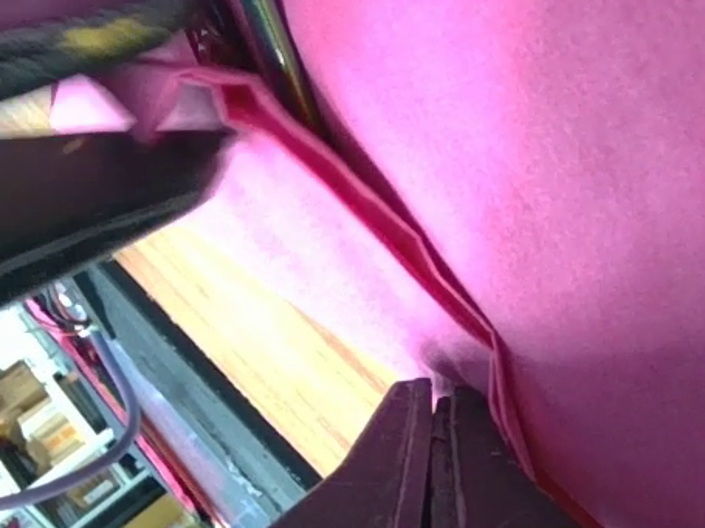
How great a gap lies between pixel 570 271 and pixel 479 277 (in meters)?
0.02

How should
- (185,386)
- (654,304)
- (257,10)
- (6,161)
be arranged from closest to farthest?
(654,304) → (257,10) → (6,161) → (185,386)

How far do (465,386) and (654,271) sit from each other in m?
0.06

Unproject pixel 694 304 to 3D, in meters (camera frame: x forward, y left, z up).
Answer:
(0.081, -0.029, -0.003)

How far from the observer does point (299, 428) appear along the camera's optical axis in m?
0.30

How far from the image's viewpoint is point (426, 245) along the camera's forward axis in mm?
119

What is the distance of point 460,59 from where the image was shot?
3.43 inches

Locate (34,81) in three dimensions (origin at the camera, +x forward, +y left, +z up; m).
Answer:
(0.110, 0.034, 0.019)

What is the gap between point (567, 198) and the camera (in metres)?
0.09

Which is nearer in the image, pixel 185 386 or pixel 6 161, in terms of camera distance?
pixel 6 161

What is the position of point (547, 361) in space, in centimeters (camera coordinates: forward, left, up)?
(11.2, -2.2, -1.1)

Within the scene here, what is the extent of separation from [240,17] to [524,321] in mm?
49

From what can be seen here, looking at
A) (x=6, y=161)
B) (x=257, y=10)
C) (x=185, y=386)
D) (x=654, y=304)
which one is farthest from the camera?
(x=185, y=386)

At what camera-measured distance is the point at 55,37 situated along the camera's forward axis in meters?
0.11

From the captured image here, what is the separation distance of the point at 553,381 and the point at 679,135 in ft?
0.16

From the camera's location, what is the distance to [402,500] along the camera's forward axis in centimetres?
9.6

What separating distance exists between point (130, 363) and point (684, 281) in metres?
0.50

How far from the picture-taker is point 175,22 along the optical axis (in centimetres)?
12.0

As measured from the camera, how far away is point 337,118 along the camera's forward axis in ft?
0.38

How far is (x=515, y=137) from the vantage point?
0.09 m

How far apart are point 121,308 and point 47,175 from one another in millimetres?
354

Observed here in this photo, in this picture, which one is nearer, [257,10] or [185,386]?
[257,10]
